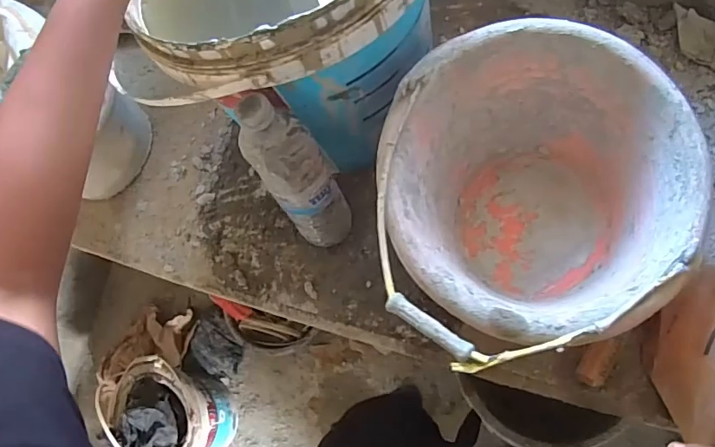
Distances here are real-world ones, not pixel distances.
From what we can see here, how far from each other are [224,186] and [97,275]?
1.205 meters

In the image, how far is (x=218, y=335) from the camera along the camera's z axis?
150.9cm

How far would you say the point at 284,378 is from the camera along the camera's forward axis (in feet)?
4.992

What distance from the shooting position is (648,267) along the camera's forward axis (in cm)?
40.8

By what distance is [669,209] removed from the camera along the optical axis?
425 mm

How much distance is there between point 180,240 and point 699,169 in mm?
616

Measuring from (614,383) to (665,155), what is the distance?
256 millimetres

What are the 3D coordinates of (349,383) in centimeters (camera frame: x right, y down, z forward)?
(-2.2, 45.9, 149.7)

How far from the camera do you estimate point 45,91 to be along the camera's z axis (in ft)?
0.938

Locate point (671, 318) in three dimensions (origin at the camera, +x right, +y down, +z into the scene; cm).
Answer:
(33.9, 9.2, 49.7)

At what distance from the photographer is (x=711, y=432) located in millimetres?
402

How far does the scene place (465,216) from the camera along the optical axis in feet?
2.010

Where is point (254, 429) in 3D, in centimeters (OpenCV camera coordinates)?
(-30.7, 60.4, 148.2)

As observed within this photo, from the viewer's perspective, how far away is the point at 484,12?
0.696 m

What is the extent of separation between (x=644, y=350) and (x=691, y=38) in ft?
1.330

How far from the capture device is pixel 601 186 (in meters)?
0.570
